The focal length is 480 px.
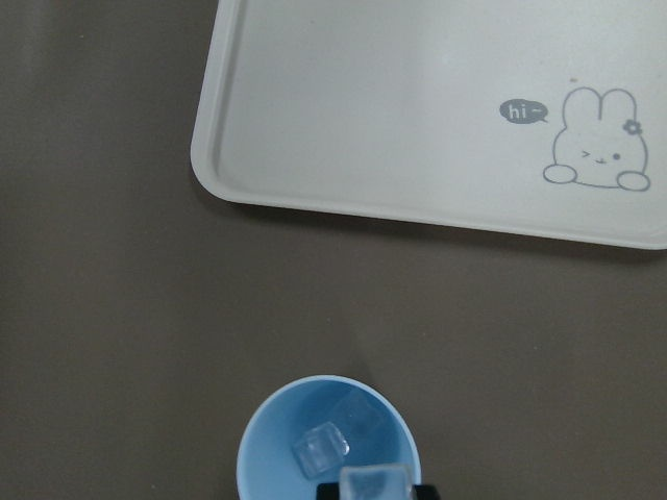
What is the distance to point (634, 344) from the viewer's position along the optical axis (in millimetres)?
267

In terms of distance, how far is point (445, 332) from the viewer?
280 mm

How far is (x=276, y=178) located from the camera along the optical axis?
306 millimetres

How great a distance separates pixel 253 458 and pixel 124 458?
0.124 m

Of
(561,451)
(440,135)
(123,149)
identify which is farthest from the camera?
(123,149)

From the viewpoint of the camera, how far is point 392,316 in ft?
0.936

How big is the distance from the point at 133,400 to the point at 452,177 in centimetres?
23.8

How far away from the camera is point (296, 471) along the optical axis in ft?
0.833

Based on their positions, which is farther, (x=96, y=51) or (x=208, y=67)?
(x=96, y=51)

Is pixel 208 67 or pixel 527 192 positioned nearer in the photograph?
pixel 527 192

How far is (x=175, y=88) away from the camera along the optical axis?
0.326 metres

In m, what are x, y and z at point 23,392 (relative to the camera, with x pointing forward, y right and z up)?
(0.304, -0.197, -0.091)

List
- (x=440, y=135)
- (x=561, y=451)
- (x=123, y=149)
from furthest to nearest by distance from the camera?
1. (x=123, y=149)
2. (x=440, y=135)
3. (x=561, y=451)

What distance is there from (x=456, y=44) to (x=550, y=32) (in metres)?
0.058

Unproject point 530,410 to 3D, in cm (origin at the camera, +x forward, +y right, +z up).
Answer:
(26.8, 10.9, -9.1)

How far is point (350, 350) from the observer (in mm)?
285

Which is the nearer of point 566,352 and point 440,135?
point 566,352

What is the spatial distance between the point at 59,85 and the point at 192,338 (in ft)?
0.668

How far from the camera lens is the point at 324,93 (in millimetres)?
312

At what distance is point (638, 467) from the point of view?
10.13 inches

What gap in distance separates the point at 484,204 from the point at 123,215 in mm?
229

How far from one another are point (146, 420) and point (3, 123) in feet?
0.757

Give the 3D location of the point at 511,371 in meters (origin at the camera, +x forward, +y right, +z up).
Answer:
(0.273, 0.100, -0.070)
